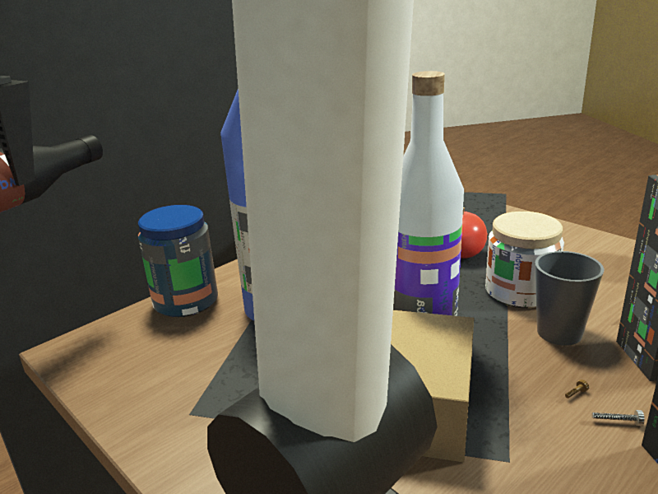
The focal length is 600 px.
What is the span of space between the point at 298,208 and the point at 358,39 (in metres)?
0.076

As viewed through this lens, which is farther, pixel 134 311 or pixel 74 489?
pixel 74 489

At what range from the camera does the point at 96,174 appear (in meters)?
1.041

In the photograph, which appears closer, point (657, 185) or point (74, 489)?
point (657, 185)

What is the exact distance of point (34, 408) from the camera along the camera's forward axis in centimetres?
108.7

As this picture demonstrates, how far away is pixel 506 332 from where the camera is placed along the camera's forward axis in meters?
0.701

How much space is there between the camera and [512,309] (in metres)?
0.745

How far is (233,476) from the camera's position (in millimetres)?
370

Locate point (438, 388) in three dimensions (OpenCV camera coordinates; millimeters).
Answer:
(94, 121, 514)

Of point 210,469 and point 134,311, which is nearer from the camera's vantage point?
point 210,469

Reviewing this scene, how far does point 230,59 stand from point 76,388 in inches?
28.71

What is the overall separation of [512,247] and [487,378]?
170 millimetres

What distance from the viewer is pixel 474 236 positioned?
0.833 m

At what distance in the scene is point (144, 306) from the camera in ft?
2.610

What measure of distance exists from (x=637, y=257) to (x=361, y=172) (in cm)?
47.1

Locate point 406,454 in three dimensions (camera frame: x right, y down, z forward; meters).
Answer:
(0.048, 0.127, 0.369)

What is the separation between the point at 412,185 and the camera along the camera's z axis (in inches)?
22.99
